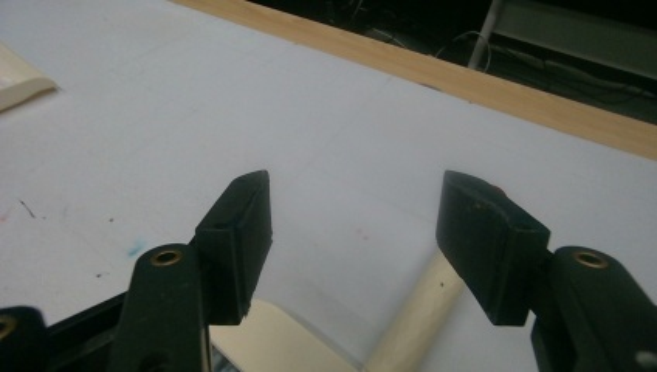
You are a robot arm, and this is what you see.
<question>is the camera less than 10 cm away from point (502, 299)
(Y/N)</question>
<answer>Y</answer>
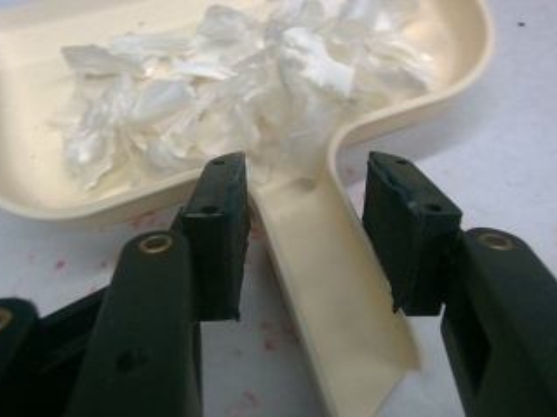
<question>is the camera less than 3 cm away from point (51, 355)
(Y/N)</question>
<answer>N</answer>
